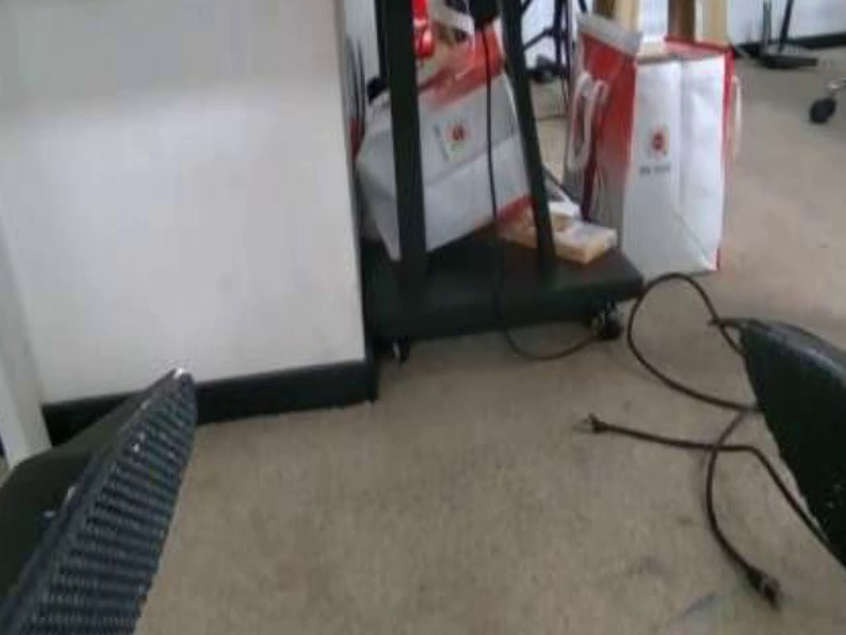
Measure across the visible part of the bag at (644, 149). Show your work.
True size ≈ 27.8 cm
Edges: (568, 140), (728, 159)
Size in pixels = sqrt((728 - 568)^2 + (159 - 140)^2) = 161 px
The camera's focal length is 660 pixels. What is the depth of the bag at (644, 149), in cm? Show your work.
Depth = focal length * true size / size in pixels = 660 * 27.8 / 161 = 114.0 cm
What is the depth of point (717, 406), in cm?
84.3
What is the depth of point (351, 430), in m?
0.87
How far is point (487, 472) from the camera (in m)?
0.78
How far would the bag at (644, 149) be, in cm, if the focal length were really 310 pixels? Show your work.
Depth = focal length * true size / size in pixels = 310 * 27.8 / 161 = 53.5 cm
